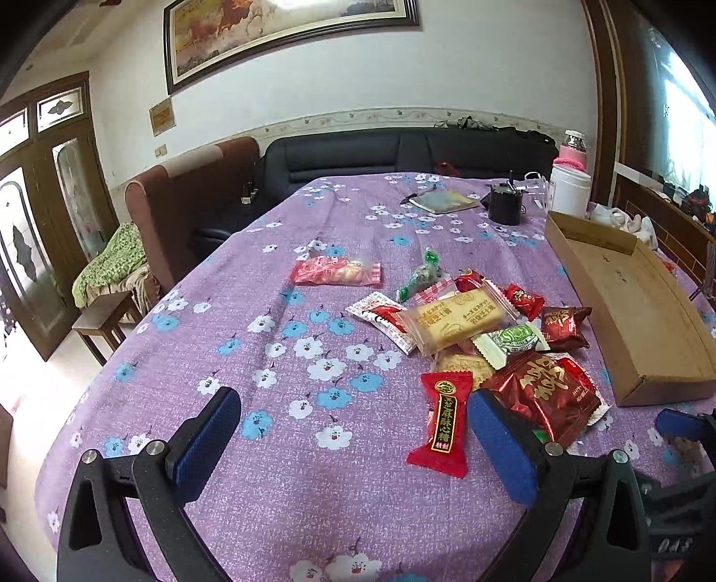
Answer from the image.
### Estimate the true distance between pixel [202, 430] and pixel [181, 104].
249.7 cm

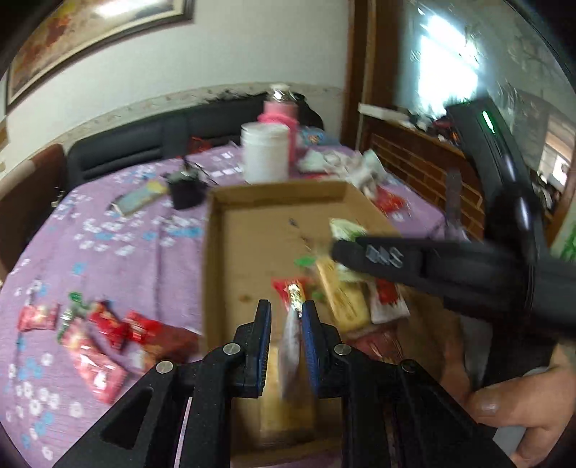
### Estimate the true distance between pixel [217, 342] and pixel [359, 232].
15.0 cm

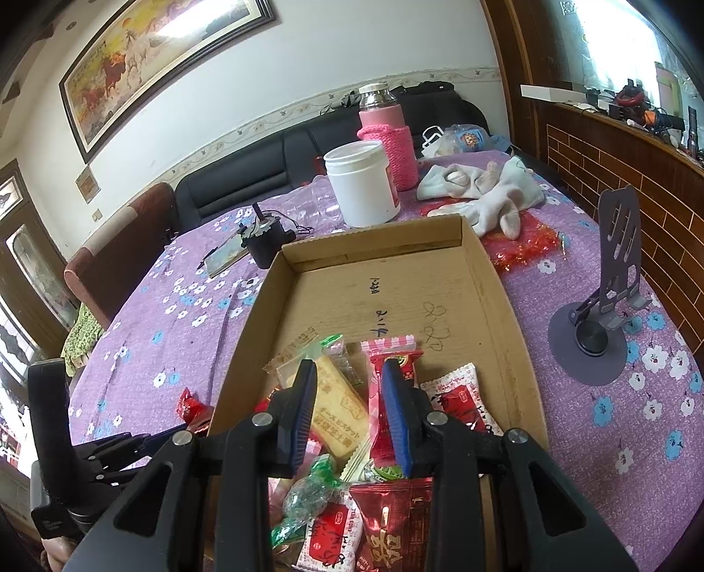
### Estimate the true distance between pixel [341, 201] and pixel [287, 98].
138.1 cm

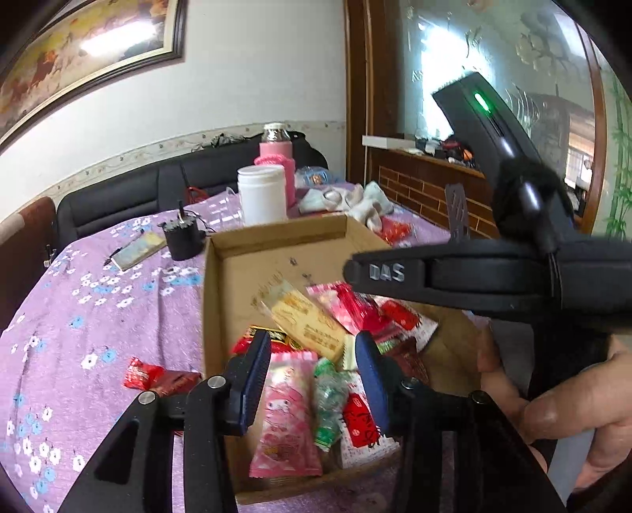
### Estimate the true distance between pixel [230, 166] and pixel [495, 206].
146.8 cm

